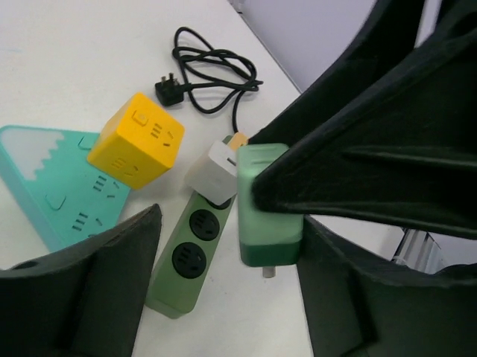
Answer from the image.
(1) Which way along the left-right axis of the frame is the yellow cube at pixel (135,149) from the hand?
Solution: left
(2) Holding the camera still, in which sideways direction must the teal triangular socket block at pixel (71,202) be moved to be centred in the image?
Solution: right
